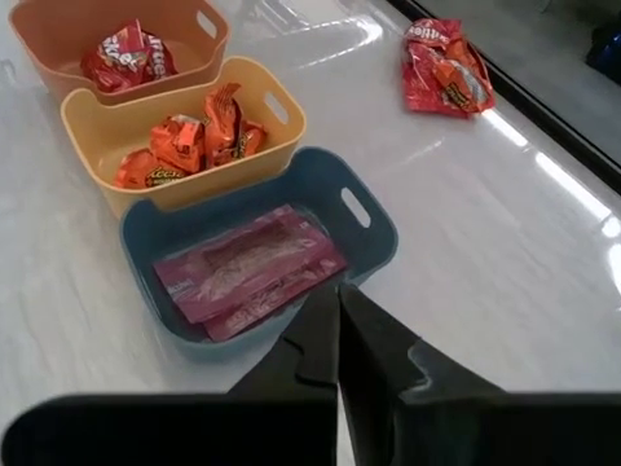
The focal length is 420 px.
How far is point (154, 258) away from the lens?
0.275 m

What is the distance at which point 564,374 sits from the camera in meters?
0.309

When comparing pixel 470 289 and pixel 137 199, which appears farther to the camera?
pixel 470 289

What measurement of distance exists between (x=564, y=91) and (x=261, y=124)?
239.8cm

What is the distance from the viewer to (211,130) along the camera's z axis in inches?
12.21

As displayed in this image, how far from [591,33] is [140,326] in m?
3.355

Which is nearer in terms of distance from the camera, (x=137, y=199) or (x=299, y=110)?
(x=137, y=199)

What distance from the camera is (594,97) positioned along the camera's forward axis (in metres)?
2.231

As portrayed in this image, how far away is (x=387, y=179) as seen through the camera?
383mm

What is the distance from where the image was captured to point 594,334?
334 millimetres

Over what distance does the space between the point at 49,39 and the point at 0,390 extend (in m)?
0.278

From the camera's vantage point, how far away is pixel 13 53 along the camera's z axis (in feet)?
1.230

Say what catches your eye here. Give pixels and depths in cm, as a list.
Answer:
- grey-blue tray (259,259): 29.3 cm

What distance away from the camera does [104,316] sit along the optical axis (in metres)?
0.262

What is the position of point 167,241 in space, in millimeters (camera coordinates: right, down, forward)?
(-96, 6, 280)

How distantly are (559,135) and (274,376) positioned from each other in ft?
1.669

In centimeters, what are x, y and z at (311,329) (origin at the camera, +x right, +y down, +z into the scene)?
(0.0, 1.8, 7.7)
